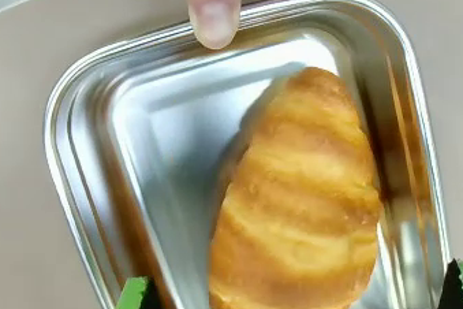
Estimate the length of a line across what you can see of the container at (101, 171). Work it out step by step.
Actual size ≈ 13.0 cm
Edge pixels: (90, 282), (442, 191)
Size in pixels = √((442 − 90)² + (282 − 191)²) = 364 px
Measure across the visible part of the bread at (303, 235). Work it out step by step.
Actual size ≈ 6.5 cm
Edge pixels: (218, 216), (377, 252)
Size in pixels = √((377 − 218)² + (252 − 216)²) = 163 px
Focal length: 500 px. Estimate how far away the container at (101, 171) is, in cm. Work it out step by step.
Distance from the camera = focal length × actual size ÷ size in pixels = 500 × 13.0 ÷ 364 = 17.9 cm
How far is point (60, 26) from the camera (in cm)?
19.6
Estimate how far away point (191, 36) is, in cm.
15.9
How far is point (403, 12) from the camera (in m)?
0.210
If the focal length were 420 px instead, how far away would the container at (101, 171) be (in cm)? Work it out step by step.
Distance from the camera = focal length × actual size ÷ size in pixels = 420 × 13.0 ÷ 364 = 15.0 cm
